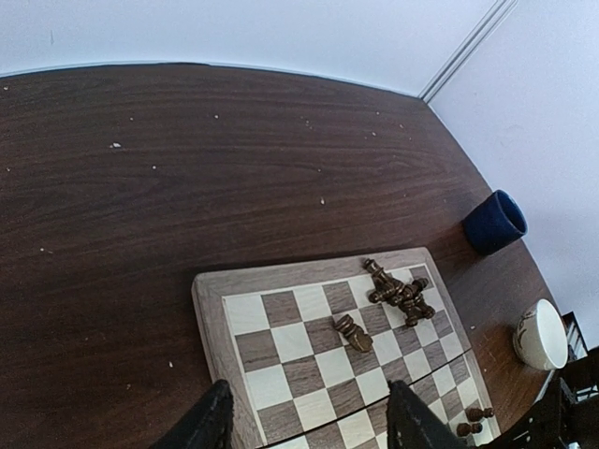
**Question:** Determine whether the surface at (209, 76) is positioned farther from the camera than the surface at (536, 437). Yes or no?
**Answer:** Yes.

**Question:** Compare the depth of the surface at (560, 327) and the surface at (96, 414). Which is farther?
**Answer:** surface at (560, 327)

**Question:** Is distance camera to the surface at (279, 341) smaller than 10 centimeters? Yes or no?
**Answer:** No.

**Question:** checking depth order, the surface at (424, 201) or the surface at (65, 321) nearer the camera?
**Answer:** surface at (65, 321)

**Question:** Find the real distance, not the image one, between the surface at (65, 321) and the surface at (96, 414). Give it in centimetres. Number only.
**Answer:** 7.7

